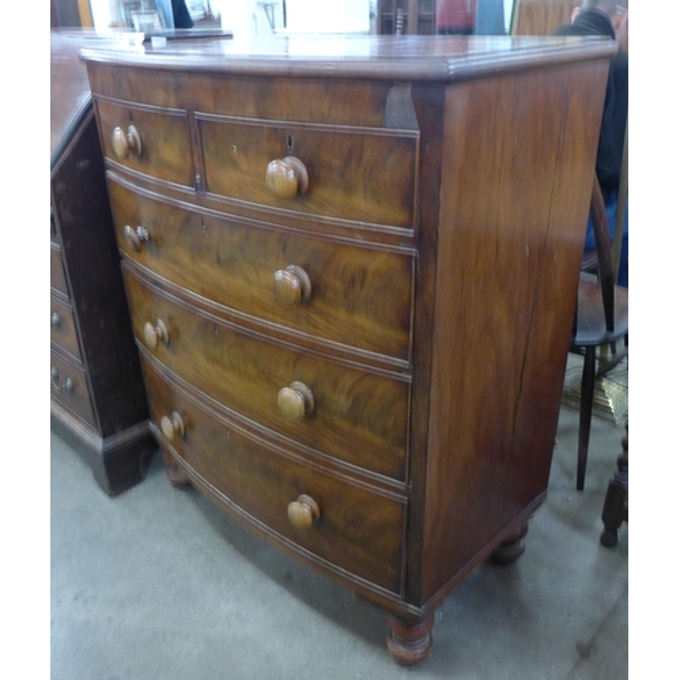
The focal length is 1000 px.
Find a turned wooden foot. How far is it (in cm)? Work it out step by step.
Pixel: (410, 639)
Opposite edges: (391, 653), (433, 623)
Span in pixels = sqrt((433 - 391)^2 + (653 - 623)^2) = 52 px
Real span: about 11.2 cm
Distance = focal length * real span / span in pixels = 1000 * 11.2 / 52 = 215.4 cm
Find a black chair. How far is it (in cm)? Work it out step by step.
Pixel: (597, 327)
Opposite edges: (581, 490), (597, 182)
Span in pixels = sqrt((597 - 581)^2 + (490 - 182)^2) = 308 px
Real span: about 78.1 cm
Distance = focal length * real span / span in pixels = 1000 * 78.1 / 308 = 253.6 cm
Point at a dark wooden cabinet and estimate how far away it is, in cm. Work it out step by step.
Pixel: (355, 286)
Opposite edges: (312, 41), (420, 656)
Span in pixels = sqrt((420 - 312)^2 + (656 - 41)^2) = 624 px
Real span: about 121.3 cm
Distance = focal length * real span / span in pixels = 1000 * 121.3 / 624 = 194.4 cm
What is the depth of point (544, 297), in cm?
207.0
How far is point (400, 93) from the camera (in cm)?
162.6
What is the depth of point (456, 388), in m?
1.893
